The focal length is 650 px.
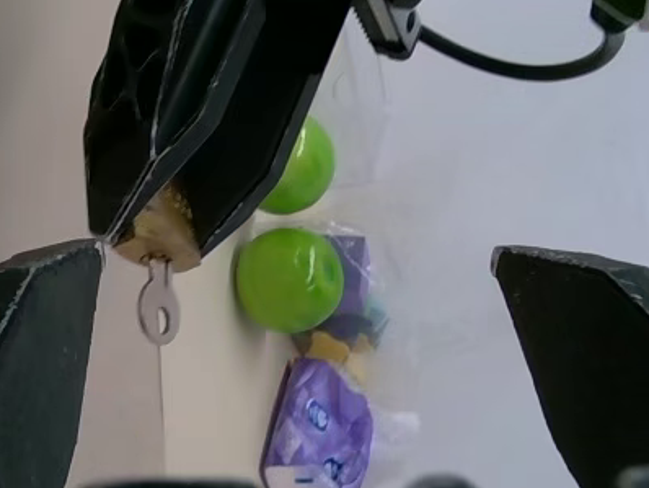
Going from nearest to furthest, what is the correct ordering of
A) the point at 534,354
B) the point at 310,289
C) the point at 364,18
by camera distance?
1. the point at 534,354
2. the point at 364,18
3. the point at 310,289

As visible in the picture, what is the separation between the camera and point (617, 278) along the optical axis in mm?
78

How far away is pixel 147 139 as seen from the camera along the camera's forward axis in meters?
0.107

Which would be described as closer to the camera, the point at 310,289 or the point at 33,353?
the point at 33,353

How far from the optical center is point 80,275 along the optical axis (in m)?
0.090

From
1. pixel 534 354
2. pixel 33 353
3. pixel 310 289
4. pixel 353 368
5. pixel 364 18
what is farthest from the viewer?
pixel 353 368

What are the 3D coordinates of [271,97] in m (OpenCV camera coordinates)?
(-0.012, -0.034, 0.147)

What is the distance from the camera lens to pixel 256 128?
0.480 feet

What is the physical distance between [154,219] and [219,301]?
0.996 ft

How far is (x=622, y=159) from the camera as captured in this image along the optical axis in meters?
0.659

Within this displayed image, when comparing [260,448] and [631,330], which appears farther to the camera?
[260,448]

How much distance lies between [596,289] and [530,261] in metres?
0.018

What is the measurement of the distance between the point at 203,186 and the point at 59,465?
7.8 cm

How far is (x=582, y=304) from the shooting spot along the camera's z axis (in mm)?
84

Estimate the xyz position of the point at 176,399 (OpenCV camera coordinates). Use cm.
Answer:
(-8.1, 8.5, 34.8)

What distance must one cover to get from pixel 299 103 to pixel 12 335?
0.331 feet

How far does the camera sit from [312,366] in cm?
54.1

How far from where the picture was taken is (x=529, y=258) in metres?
0.099

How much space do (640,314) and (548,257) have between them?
0.072ft

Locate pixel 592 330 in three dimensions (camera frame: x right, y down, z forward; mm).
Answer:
(33, 11, 82)

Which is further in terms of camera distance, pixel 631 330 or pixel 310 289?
pixel 310 289

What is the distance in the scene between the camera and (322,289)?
0.450 meters

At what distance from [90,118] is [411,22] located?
8.6 centimetres
